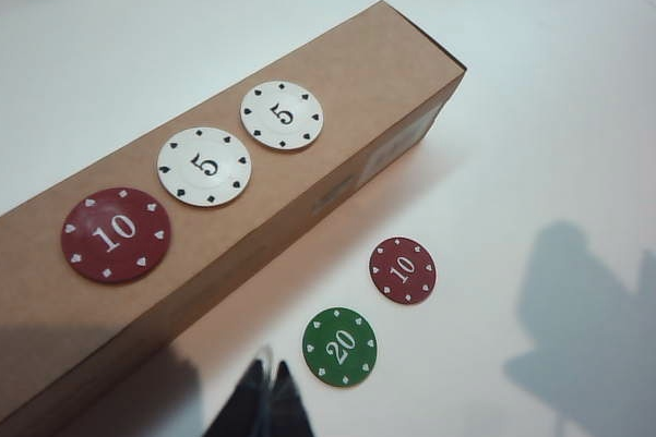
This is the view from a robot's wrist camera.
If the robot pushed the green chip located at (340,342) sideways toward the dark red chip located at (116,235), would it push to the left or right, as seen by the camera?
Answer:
left
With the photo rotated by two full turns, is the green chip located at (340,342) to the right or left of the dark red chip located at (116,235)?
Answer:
right
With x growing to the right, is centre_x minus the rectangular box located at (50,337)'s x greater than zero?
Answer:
yes
